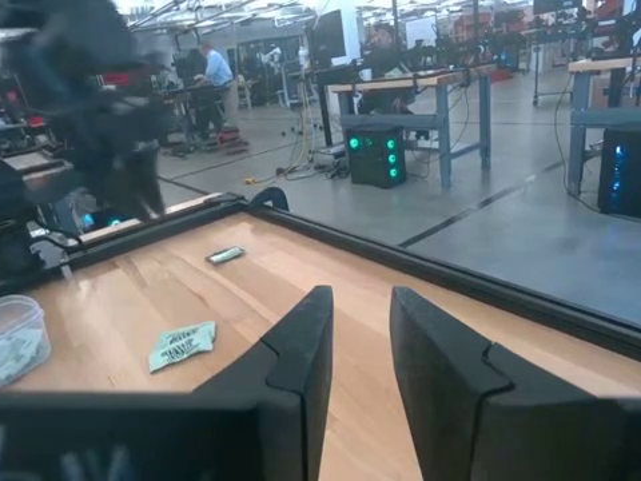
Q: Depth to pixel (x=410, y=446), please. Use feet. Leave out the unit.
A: 0.9
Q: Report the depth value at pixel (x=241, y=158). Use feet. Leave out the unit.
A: 15.2
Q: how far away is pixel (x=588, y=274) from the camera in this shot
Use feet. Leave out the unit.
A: 6.7
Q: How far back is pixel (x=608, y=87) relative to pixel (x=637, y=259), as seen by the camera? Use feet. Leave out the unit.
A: 3.0
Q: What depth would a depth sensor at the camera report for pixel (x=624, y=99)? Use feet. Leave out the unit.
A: 9.7
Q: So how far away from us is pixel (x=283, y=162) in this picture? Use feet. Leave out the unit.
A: 14.8
